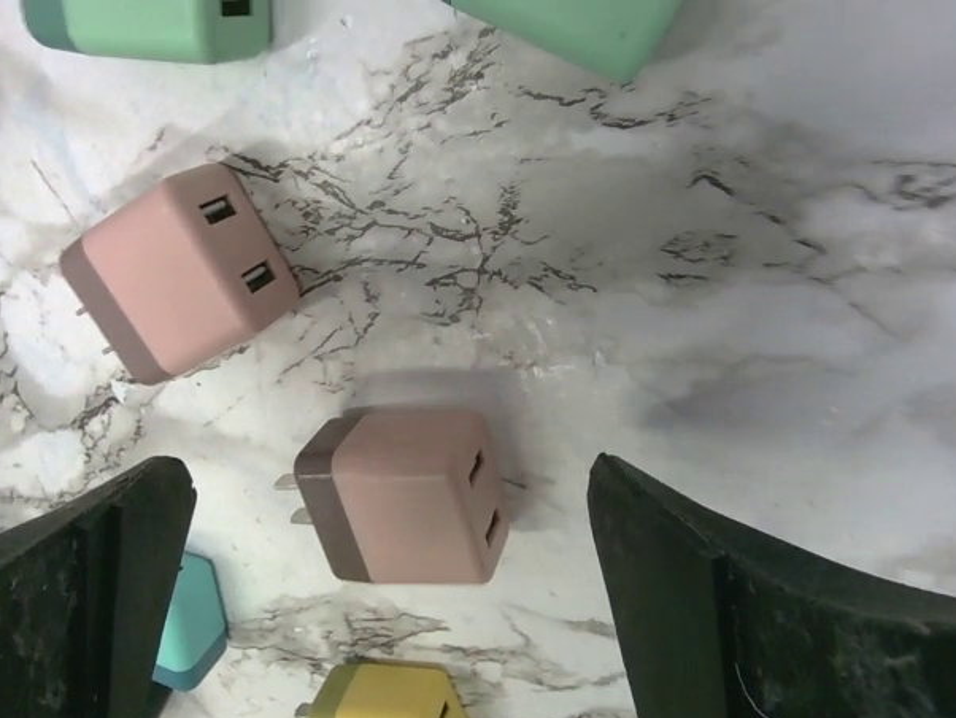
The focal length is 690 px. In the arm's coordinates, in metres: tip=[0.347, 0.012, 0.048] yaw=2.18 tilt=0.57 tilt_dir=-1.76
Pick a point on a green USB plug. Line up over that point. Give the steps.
Green USB plug: at (132, 32)
Spot straight below the gripper: (416, 436)
Error right in the picture ≈ -0.055 m
Error up in the picture ≈ 0.086 m
Picture right, in the arm's axes = (cos(yaw), sin(yaw)) = (cos(2.18), sin(2.18)) = (-0.572, 0.820)
Picture up, in the arm's axes = (-sin(yaw), cos(yaw)) = (-0.820, -0.572)
Move = error right × picture right + error up × picture up = -0.055 × (-0.572, 0.820) + 0.086 × (-0.820, -0.572) = (-0.039, -0.094) m
Target = tip + move = (0.347, 0.012) + (-0.039, -0.094) = (0.308, -0.082) m
Length of the move = √((-0.039)² + (-0.094)²) = 0.102 m
Lined up before the move (within 0.02 m)? 0.102 ≥ 0.02, so no
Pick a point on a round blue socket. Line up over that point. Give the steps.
Round blue socket: at (194, 642)
Spot straight below the gripper: (416, 436)
Error right in the picture ≈ -0.088 m
Error up in the picture ≈ -0.108 m
Picture right, in the arm's axes = (cos(yaw), sin(yaw)) = (cos(2.18), sin(2.18)) = (-0.572, 0.820)
Picture up, in the arm's axes = (-sin(yaw), cos(yaw)) = (-0.820, -0.572)
Move = error right × picture right + error up × picture up = -0.088 × (-0.572, 0.820) + (-0.108) × (-0.820, -0.572) = (0.139, -0.010) m
Target = tip + move = (0.347, 0.012) + (0.139, -0.010) = (0.486, 0.002) m
Length of the move = √(0.139² + (-0.010)²) = 0.139 m
Lined up before the move (within 0.02 m)? 0.139 ≥ 0.02, so no
